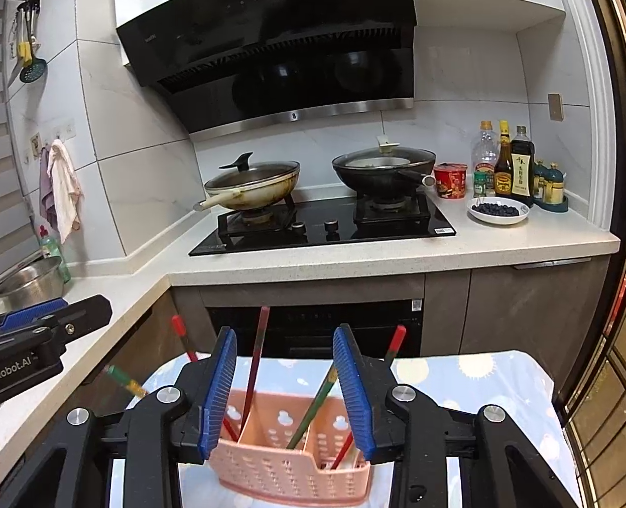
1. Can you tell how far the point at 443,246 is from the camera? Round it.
70 cm
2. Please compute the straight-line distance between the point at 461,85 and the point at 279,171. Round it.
80 cm
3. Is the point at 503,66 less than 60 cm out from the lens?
no
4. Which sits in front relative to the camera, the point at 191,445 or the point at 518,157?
the point at 191,445
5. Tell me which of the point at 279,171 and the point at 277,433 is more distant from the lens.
the point at 279,171
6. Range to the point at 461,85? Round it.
99 cm
